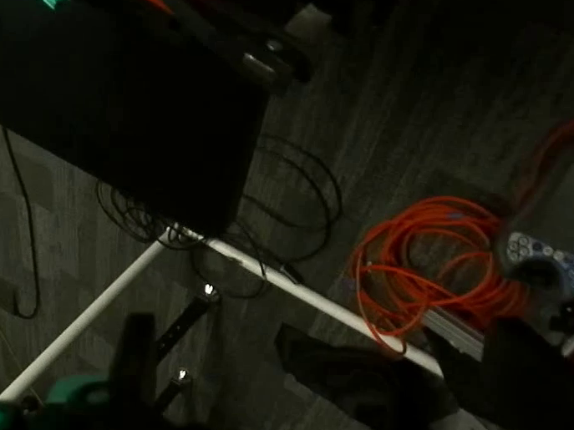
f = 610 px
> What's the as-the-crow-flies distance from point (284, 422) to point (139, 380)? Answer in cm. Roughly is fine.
About 185 cm
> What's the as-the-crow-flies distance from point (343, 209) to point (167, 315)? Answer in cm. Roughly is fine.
About 75 cm
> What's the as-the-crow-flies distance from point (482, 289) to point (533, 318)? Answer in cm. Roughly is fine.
About 11 cm
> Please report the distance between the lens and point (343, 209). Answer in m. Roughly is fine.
About 1.35 m
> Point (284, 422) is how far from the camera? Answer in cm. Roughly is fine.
About 186 cm
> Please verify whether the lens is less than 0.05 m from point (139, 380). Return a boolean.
False
